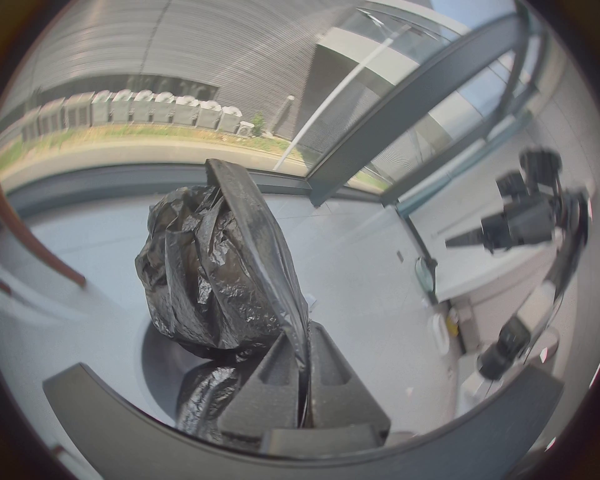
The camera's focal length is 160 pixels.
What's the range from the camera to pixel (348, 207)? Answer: 1.194 m
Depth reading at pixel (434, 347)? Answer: 1.090 m
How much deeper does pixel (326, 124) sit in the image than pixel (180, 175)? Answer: 0.162 m
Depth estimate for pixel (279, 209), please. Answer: 0.706 m
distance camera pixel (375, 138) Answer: 0.598 m
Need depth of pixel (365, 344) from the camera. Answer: 0.618 m
